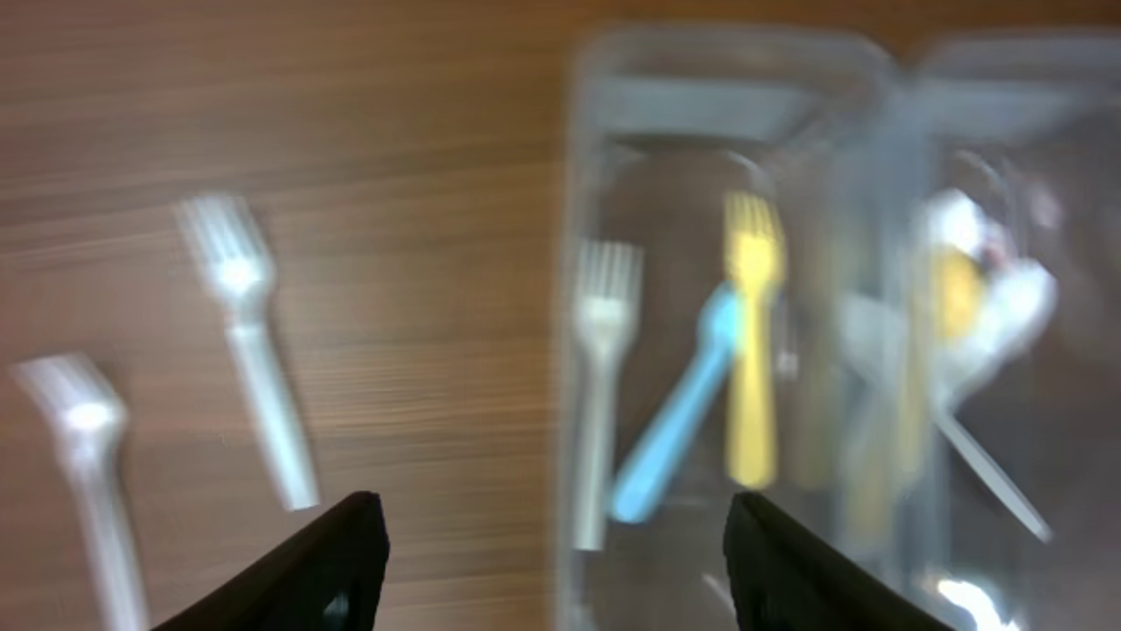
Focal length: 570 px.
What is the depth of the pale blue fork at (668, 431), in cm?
32.1
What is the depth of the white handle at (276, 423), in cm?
31.6
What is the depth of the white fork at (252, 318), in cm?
32.2
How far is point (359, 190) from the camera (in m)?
0.322
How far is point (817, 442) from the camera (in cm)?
32.0
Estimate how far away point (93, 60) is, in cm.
32.2
